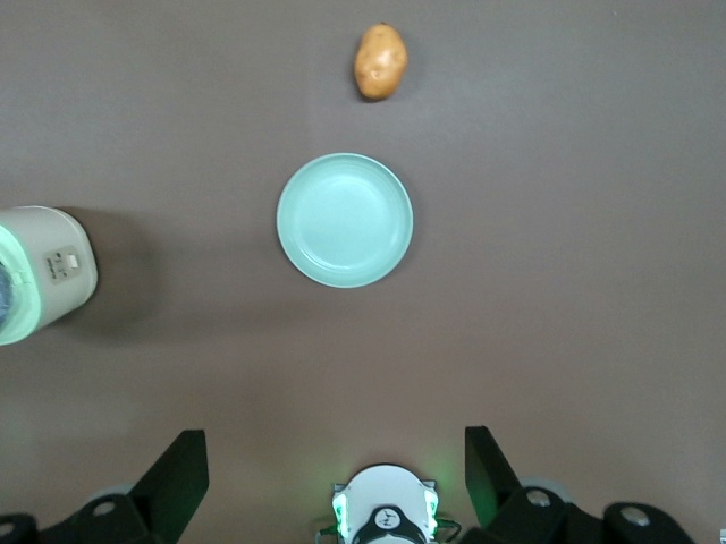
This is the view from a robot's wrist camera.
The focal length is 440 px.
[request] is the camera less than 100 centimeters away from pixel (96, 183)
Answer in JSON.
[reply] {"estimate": true}
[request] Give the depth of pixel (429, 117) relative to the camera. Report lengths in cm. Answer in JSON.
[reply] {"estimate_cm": 63.2}
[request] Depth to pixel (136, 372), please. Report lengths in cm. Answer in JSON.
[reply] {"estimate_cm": 72.1}
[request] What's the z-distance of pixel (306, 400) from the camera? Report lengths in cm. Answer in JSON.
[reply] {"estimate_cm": 74.1}
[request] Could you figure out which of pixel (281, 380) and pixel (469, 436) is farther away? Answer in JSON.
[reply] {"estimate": "pixel (281, 380)"}
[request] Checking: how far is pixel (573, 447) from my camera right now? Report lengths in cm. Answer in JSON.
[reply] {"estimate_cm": 77.8}
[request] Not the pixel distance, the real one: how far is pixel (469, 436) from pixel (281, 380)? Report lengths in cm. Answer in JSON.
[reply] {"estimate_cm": 63.1}
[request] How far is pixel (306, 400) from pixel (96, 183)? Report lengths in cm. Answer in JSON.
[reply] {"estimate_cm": 47.1}
